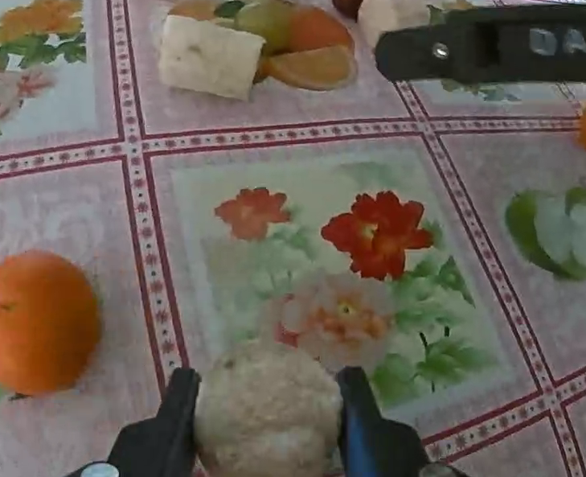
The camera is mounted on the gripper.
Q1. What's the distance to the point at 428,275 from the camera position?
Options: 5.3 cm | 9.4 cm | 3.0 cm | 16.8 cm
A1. 16.8 cm

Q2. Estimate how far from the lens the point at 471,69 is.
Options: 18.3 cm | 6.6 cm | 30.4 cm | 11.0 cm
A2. 11.0 cm

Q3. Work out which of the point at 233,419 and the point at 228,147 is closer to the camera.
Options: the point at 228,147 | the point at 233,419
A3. the point at 233,419

